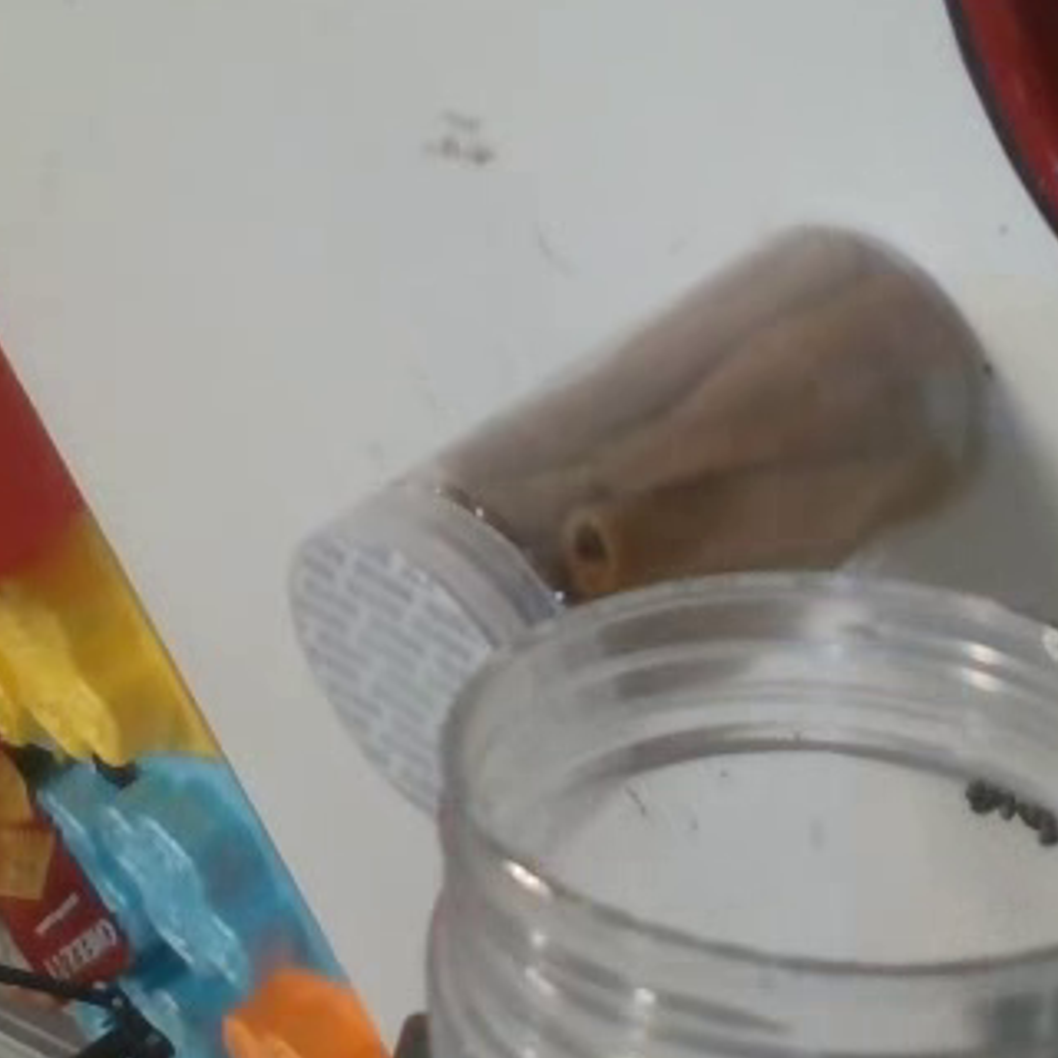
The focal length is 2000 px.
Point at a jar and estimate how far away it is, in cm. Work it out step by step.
Position in the image: (788, 418)
Edge pixels: (331, 703), (954, 314)
Size in pixels = sqrt((954 - 331)^2 + (703 - 314)^2) = 734 px
Real size ≈ 13.0 cm
Distance = focal length * real size / size in pixels = 2000 * 13.0 / 734 = 35.4 cm
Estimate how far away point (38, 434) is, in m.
0.942
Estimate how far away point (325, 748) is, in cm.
67.4
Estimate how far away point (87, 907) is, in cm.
116.5
